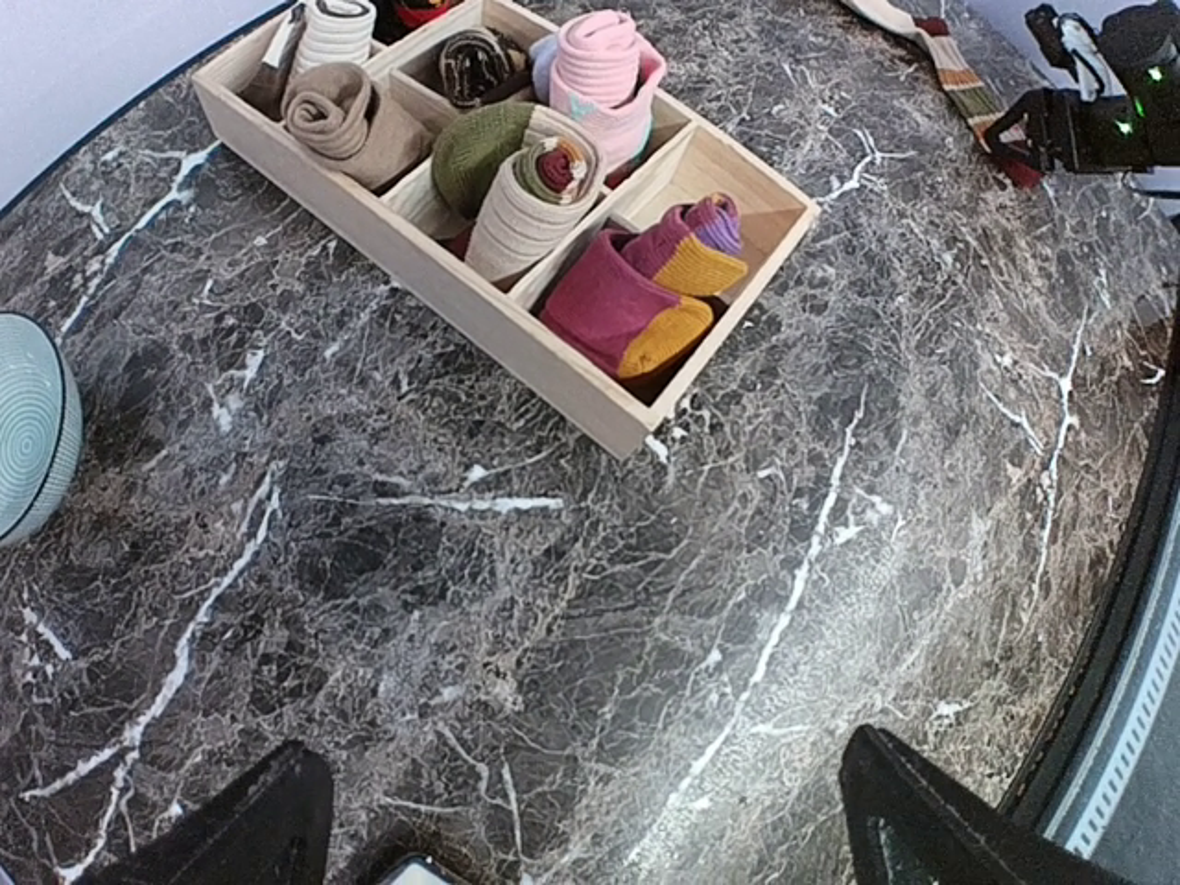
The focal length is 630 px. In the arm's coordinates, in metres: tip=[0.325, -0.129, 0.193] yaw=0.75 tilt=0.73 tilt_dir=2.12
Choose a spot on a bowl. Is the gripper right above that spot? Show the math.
Bowl: at (39, 391)
Going straight down, the gripper lands at: (516, 686)
Gap right in the image ~ -0.221 m
Gap up in the image ~ 0.112 m
Image right, in the arm's axes = (cos(yaw), sin(yaw)) = (cos(0.75), sin(0.75)) = (0.732, 0.682)
Image up, in the arm's axes = (-sin(yaw), cos(yaw)) = (-0.682, 0.732)
Move = gap right * image right + gap up * image up = -0.221 * (0.732, 0.682) + 0.112 * (-0.682, 0.732) = (-0.238, -0.069) m
Goal = tip + move = (0.325, -0.129) + (-0.238, -0.069) = (0.087, -0.198) m
Length of the move = sqrt((-0.238)**2 + (-0.069)**2) = 0.248 m
Lined up (within 0.02 m)? 0.248 >= 0.02, so no
